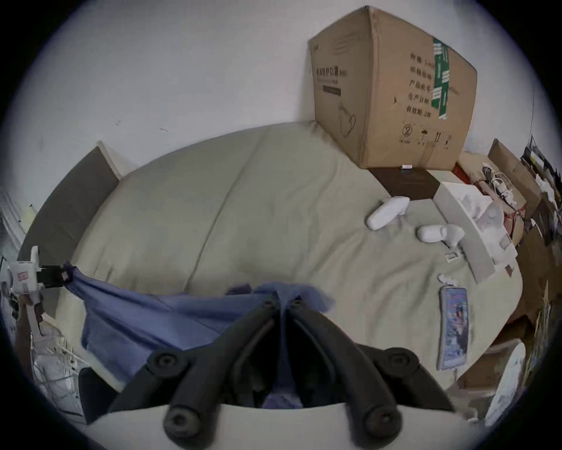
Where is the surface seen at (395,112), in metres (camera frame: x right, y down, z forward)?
(0.315, -0.313, 0.317)

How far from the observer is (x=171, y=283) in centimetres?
28.2

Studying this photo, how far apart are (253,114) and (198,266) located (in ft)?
2.89

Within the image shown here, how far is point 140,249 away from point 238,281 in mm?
325

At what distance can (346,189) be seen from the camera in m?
0.40

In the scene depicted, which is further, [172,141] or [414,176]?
[172,141]

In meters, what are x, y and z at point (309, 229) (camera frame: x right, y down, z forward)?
(0.057, 0.009, 0.333)

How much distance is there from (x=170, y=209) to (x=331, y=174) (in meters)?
0.50

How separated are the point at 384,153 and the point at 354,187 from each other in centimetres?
17.9

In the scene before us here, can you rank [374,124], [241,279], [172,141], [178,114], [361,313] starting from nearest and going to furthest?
[361,313], [241,279], [374,124], [178,114], [172,141]

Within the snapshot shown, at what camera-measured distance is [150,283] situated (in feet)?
0.93

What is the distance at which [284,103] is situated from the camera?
2.563ft

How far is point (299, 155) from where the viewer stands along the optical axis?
0.55 m

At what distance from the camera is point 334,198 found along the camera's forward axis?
38.5cm

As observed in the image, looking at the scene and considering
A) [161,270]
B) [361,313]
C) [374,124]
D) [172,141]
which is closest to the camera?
[361,313]

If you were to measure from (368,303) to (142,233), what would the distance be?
591 mm

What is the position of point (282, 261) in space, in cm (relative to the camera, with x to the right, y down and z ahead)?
(0.4, 6.4, 29.4)

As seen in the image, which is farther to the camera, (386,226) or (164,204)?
(164,204)

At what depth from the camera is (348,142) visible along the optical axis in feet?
1.67

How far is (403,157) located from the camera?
1.402ft

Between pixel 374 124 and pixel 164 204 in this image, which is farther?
pixel 164 204

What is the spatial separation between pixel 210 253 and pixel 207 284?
6.9cm

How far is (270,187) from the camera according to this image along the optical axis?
439mm
